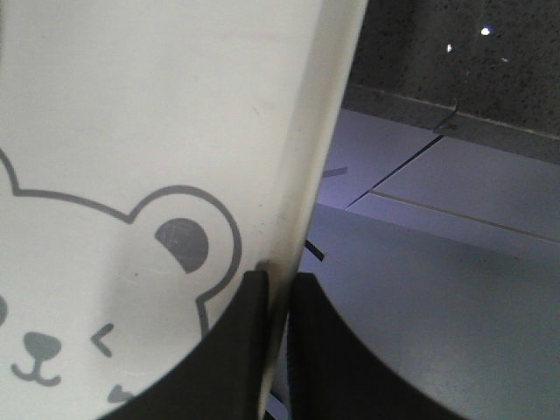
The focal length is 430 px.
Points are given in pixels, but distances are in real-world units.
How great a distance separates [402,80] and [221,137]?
0.526ft

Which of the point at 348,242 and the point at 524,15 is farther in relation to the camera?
the point at 348,242

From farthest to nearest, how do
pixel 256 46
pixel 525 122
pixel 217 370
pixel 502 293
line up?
pixel 502 293, pixel 525 122, pixel 256 46, pixel 217 370

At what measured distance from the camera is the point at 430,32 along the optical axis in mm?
258

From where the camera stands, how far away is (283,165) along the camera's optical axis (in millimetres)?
132

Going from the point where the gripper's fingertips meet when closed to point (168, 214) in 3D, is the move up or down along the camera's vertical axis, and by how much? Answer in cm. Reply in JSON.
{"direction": "up", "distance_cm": 2.4}

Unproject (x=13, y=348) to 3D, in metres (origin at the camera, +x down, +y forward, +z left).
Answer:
(0.048, 0.137, 0.082)

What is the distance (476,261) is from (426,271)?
119 mm

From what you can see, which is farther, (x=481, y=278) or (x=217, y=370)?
(x=481, y=278)

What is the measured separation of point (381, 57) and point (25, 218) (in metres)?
0.205

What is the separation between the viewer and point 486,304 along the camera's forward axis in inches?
40.89

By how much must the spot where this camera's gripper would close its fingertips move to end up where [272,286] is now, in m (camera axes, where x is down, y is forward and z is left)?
(-0.005, 0.000, 0.002)

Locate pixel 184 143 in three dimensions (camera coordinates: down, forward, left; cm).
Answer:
(-1.6, 13.3, 2.9)

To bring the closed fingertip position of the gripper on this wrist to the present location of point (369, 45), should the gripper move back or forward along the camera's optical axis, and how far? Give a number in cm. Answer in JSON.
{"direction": "forward", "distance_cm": 13.9}

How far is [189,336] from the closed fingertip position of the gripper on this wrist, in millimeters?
33

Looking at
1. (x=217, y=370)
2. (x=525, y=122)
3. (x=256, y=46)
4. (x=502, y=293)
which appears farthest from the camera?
(x=502, y=293)

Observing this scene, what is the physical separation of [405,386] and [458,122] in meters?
0.225

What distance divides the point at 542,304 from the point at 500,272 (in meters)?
0.122

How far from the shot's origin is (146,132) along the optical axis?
134mm

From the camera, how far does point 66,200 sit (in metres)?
0.135

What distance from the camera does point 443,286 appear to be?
104.3cm

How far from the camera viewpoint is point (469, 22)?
0.258 metres

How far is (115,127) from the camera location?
0.134 m

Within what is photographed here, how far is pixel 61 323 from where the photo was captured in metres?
0.136

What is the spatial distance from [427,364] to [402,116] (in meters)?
0.919

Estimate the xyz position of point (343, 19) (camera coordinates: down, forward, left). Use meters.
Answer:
(-0.052, 0.129, -0.019)

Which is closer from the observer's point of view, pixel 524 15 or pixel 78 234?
pixel 78 234
